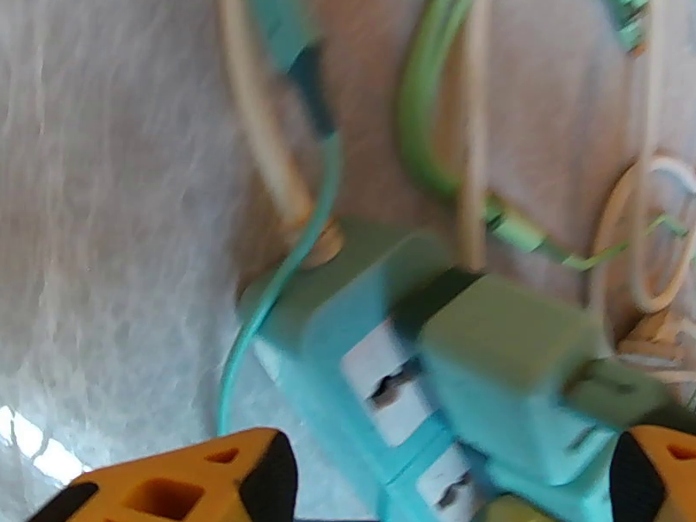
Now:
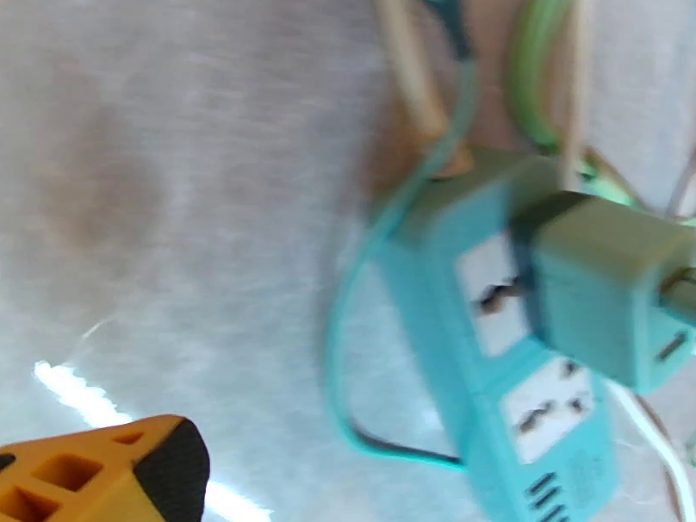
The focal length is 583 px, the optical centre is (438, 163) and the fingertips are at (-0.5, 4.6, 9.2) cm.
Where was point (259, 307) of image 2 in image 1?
[150, 394]
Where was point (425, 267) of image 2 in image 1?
[308, 369]
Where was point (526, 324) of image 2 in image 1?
[427, 406]
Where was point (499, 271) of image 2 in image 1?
[387, 362]
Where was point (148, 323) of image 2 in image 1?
[45, 416]
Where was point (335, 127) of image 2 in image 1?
[204, 197]
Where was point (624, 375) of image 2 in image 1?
[534, 470]
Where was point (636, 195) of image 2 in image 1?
[549, 233]
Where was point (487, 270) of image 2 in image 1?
[374, 364]
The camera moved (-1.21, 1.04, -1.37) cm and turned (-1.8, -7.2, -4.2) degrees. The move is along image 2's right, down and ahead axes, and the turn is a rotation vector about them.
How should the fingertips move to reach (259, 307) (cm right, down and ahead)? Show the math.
Match in image 1: (150, 394)
Lens distortion: too large to triangulate
Depth ≈ 15.0 cm
Right of the camera ≈ -4.9 cm
Down from the camera ≈ 4.0 cm
From the fingertips = (right, down, depth) - fingertips = (-4.9, 4.0, 15.0) - (-0.5, 4.6, 9.2) = (-4.4, -0.6, 5.8) cm
Is that point where the fingertips would close? no
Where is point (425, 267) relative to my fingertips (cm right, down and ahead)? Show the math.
Match in image 1: (308, 369)
Lens distortion: too large to triangulate
Depth ≈ 14.2 cm
Right of the camera = (x - centre x) × depth / focal length = (425 - 438) × 14.2 / 583 = -0.3 cm
Down from the camera = (y - centre y) × depth / focal length = (267 - 163) × 14.2 / 583 = 2.5 cm
From the fingertips = (right, down, depth) - fingertips = (-0.3, 2.5, 14.2) - (-0.5, 4.6, 9.2) = (0.2, -2.1, 5.0) cm
Is that point where the fingertips would close? no
